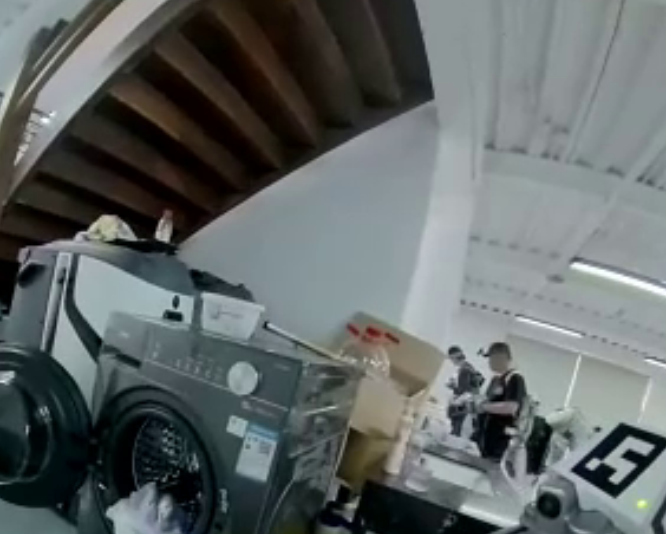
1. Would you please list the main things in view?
Washing machine, staircase, boxes, people, ceiling lights, black-and-white marker
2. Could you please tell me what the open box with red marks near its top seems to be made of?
It seems to be made of cardboard.
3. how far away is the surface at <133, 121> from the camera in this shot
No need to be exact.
65 inches.
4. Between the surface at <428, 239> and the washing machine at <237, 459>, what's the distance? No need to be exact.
75 inches.
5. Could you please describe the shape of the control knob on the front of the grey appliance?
The knob is round.
